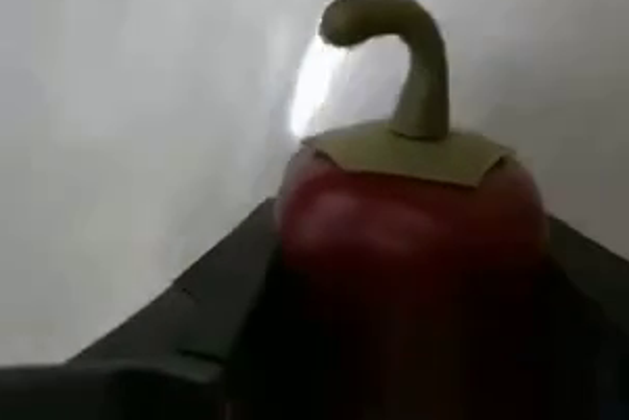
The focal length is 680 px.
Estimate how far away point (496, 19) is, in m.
0.166
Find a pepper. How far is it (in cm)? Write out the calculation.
Location: (408, 201)
Edge pixels: (281, 242), (546, 237)
Span in pixels = √((546 − 281)² + (242 − 237)²) = 265 px
Real span ≈ 3.3 cm
Distance from the camera = focal length × real span ÷ span in pixels = 680 × 3.3 ÷ 265 = 8.5 cm
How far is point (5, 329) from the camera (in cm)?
18.7
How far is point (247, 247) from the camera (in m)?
0.086
